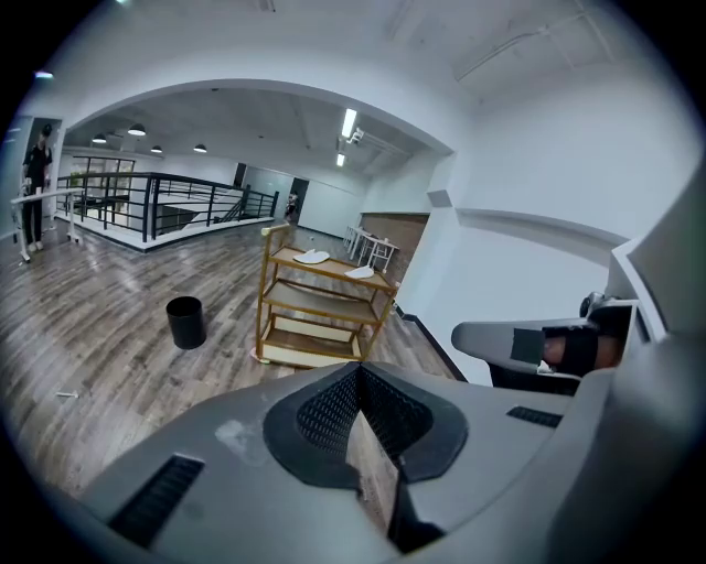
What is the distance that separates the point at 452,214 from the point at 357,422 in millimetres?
2074

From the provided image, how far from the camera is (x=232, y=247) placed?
2.387 meters

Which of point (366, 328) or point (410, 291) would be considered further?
point (410, 291)

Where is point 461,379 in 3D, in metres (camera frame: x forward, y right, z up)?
(1.215, 0.927, -0.860)

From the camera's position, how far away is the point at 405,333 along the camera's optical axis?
1787 millimetres

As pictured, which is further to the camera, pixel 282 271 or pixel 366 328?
pixel 282 271

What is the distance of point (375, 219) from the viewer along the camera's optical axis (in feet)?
15.914

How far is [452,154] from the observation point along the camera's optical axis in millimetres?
1482

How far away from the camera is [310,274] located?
8.048ft

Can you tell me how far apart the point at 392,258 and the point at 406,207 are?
101.6cm

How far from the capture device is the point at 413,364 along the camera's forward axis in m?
1.336

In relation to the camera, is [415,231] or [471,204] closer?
[471,204]

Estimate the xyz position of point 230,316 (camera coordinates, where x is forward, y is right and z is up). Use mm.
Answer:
(1123, -997, -271)

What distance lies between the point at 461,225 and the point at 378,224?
3.008 meters

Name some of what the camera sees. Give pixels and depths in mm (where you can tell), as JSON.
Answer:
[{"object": "cart", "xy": [321, 308], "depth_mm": 858}, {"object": "person", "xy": [36, 183]}]

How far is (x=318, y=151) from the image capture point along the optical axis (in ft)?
15.822

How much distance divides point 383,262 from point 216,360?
10.812ft

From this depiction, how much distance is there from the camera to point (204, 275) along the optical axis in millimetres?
1431
